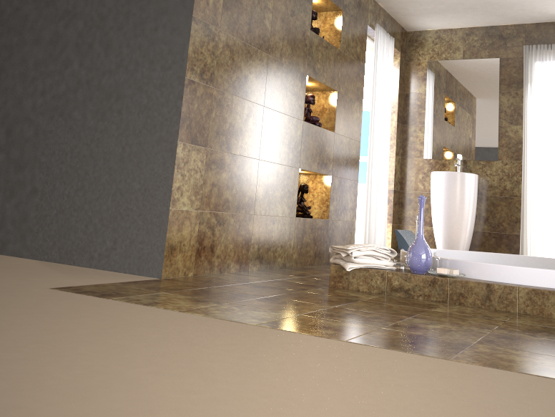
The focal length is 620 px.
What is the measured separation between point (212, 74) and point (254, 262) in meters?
1.28

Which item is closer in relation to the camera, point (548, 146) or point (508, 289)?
point (508, 289)

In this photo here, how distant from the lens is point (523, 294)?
10.0 feet

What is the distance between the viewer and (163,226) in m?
3.36

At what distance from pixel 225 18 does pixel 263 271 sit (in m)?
1.65

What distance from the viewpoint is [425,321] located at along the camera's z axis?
260 centimetres

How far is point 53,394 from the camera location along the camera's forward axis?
1.32m

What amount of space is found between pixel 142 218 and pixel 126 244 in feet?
0.57

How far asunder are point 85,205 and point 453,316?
2.10 meters

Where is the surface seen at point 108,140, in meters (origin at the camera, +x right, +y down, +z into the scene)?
(-0.98, -0.40, 3.60)

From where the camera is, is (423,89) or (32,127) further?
(423,89)

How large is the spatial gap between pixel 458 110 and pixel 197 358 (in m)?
5.33

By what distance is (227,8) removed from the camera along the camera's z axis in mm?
3636

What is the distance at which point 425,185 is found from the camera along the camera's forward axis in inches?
258

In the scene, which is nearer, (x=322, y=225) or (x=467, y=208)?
(x=322, y=225)

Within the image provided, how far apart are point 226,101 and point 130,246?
994mm

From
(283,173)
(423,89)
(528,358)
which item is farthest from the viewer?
(423,89)

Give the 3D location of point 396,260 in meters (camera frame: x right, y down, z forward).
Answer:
(0.68, 0.29, 3.64)

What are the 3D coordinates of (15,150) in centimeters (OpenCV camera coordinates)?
(-165, -37, 397)

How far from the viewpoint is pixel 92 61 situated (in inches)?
146

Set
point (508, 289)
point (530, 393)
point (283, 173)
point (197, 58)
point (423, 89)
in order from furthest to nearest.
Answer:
point (423, 89) → point (283, 173) → point (197, 58) → point (508, 289) → point (530, 393)

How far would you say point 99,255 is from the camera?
357cm

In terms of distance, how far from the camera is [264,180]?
4.19 meters
